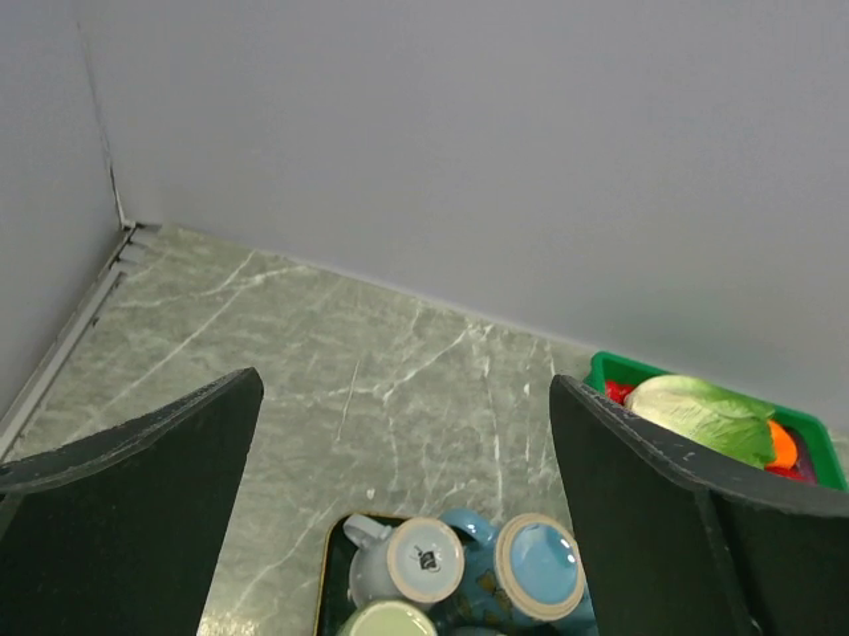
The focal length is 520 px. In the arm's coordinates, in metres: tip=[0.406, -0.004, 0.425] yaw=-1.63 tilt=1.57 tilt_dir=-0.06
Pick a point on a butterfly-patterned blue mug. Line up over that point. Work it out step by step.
Butterfly-patterned blue mug: pixel (523, 582)
Going straight down, the gripper lands at: (266, 622)
Gap right in the picture ≈ 0.187 m
Gap up in the picture ≈ 0.022 m
Picture right, in the arm's axes = (cos(yaw), sin(yaw)) = (cos(-1.63), sin(-1.63)) = (-0.059, -0.998)
Picture up, in the arm's axes = (-sin(yaw), cos(yaw)) = (0.998, -0.059)
Move = gap right * picture right + gap up * picture up = 0.187 * (-0.059, -0.998) + 0.022 * (0.998, -0.059) = (0.011, -0.188) m
Target = tip + move = (0.406, -0.004) + (0.011, -0.188) = (0.417, -0.192) m
Distance to move = sqrt(0.011^2 + (-0.188)^2) = 0.188 m
Lined up to begin with (within 0.02 m)? 0.188 >= 0.02, so no
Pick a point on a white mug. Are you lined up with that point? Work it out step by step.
White mug: pixel (411, 562)
Going straight down, the gripper lands at: (266, 622)
Gap right in the picture ≈ 0.100 m
Gap up in the picture ≈ 0.035 m
Picture right, in the arm's axes = (cos(yaw), sin(yaw)) = (cos(-1.63), sin(-1.63)) = (-0.059, -0.998)
Picture up, in the arm's axes = (-sin(yaw), cos(yaw)) = (0.998, -0.059)
Move = gap right * picture right + gap up * picture up = 0.100 * (-0.059, -0.998) + 0.035 * (0.998, -0.059) = (0.029, -0.102) m
Target = tip + move = (0.406, -0.004) + (0.029, -0.102) = (0.435, -0.106) m
Distance to move = sqrt(0.029^2 + (-0.102)^2) = 0.106 m
Lined up (within 0.02 m)? 0.106 >= 0.02, so no
